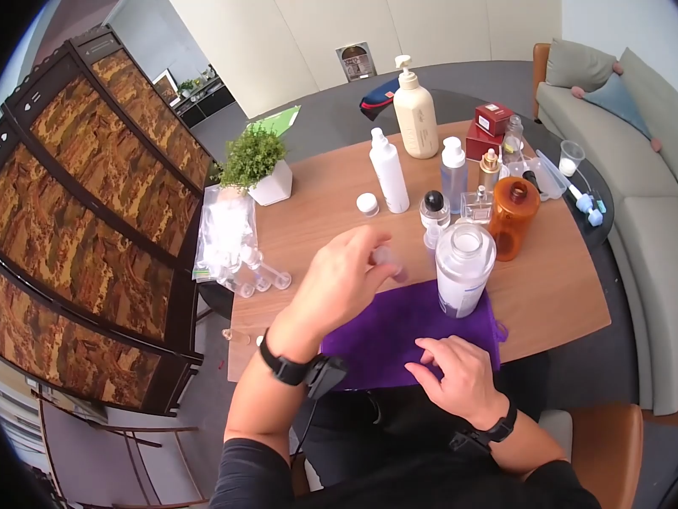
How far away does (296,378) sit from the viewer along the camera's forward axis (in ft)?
0.92

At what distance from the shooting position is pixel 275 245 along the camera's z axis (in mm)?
577

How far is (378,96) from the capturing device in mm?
704

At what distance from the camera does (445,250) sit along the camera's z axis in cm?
23.5

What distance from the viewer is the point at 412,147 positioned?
0.51 m

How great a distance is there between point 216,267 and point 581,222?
2.456 feet

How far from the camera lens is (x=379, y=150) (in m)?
0.37

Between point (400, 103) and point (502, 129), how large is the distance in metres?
0.23

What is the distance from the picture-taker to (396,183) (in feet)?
1.44

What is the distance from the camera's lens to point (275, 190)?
0.60 metres

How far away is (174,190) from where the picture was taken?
4.173ft

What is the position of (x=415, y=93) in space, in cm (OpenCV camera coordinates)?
(13.6, -29.7, 39.8)

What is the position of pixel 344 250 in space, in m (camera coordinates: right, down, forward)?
(0.006, -0.004, 0.267)

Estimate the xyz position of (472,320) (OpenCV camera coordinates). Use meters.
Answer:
(0.202, 0.103, 0.351)

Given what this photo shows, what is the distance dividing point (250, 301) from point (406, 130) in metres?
0.49

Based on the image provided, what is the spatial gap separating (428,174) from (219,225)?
545mm

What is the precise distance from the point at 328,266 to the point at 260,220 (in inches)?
16.75
